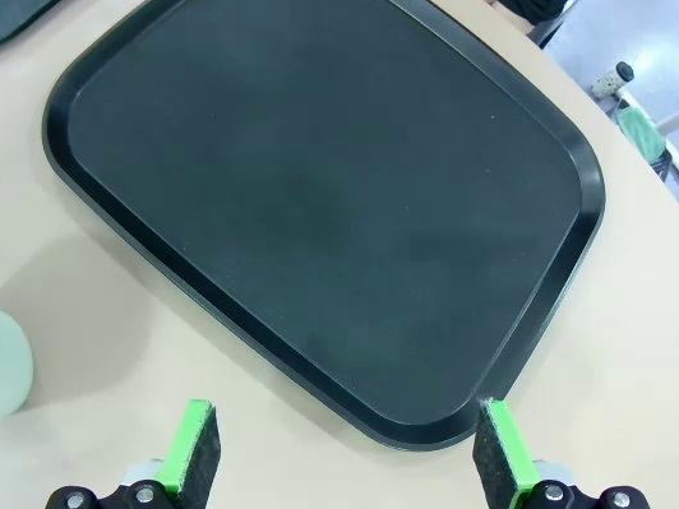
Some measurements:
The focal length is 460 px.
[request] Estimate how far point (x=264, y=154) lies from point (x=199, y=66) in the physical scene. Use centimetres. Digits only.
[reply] 7.8
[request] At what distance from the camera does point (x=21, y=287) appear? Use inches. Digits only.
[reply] 9.0
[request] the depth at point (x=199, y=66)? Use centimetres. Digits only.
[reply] 27.3
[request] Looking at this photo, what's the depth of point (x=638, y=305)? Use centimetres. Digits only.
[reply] 30.9
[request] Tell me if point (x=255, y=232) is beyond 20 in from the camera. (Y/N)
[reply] N
